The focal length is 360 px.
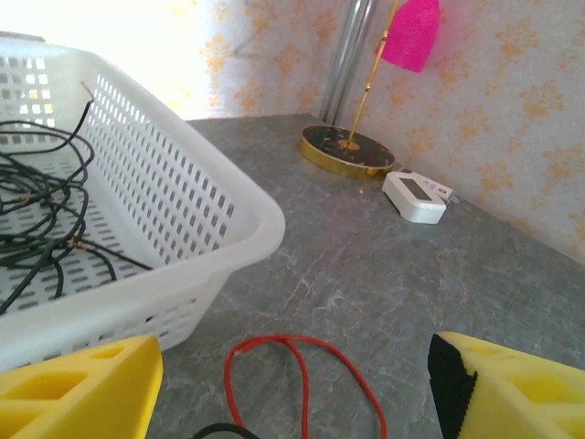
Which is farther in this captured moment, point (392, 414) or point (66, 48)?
point (66, 48)

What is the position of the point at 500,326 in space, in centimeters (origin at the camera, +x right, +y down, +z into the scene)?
(19.3, 9.6, 32.4)

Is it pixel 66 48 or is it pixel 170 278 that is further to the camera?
pixel 66 48

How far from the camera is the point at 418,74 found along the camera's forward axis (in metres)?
0.615

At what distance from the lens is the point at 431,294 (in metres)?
0.338

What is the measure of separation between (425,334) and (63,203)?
1.036ft

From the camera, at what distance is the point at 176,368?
220mm

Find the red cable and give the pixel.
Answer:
[279, 339]

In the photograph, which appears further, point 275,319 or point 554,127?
point 554,127

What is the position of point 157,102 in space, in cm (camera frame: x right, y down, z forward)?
(-10.3, -9.3, 28.3)

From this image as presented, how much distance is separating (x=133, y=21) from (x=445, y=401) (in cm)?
50.7

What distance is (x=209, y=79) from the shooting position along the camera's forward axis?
21.44 inches

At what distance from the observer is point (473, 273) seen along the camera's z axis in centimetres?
38.6

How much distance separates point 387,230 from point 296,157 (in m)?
0.183

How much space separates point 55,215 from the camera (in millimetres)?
285

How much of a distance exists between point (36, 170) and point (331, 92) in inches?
21.65

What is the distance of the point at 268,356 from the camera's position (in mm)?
242

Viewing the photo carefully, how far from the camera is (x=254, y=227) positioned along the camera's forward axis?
7.35 inches
